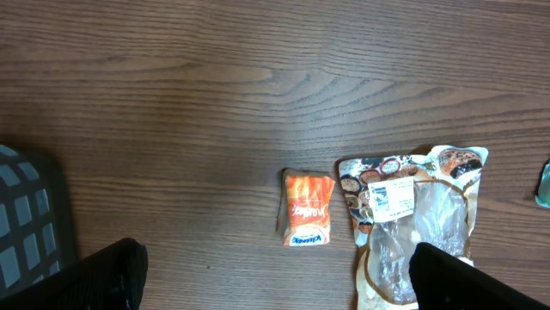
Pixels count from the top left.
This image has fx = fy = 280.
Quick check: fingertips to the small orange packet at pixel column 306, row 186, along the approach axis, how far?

6.5 in

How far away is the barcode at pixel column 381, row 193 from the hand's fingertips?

8.6 in

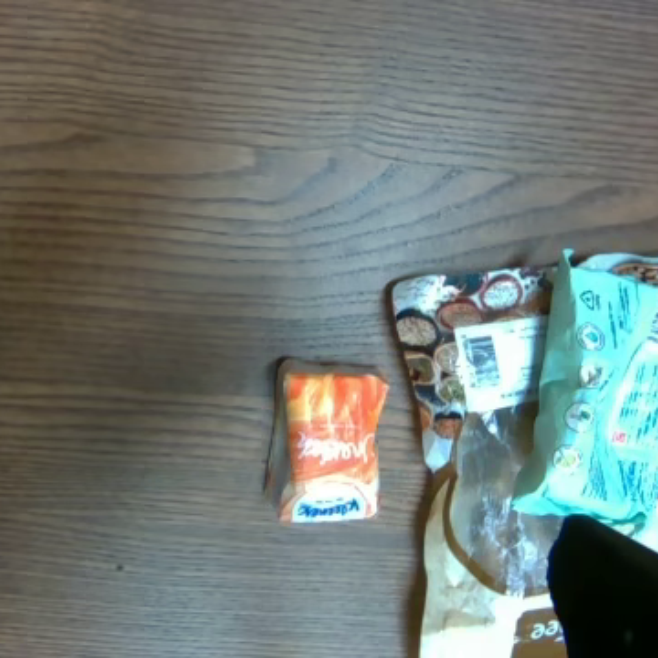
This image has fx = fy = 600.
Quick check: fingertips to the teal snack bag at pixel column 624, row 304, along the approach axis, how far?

6.7 in

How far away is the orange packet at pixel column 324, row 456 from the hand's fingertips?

7.2 in

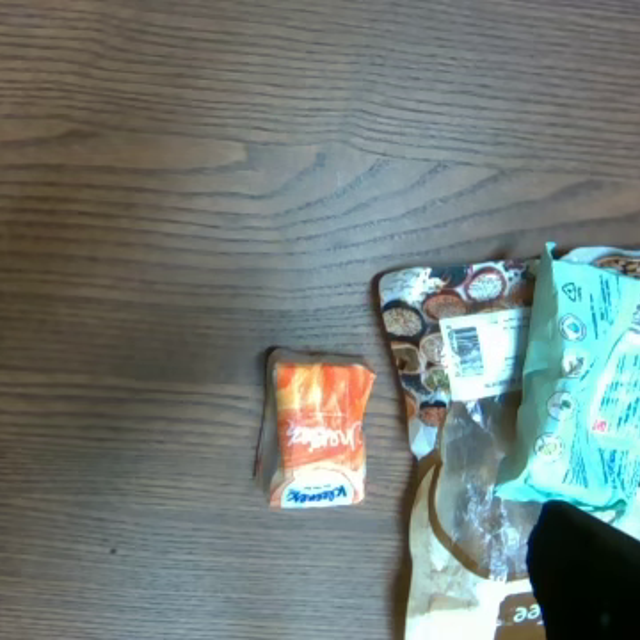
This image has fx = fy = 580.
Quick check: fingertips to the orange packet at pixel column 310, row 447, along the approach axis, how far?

5.9 in

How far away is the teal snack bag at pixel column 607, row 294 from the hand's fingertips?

9.4 in

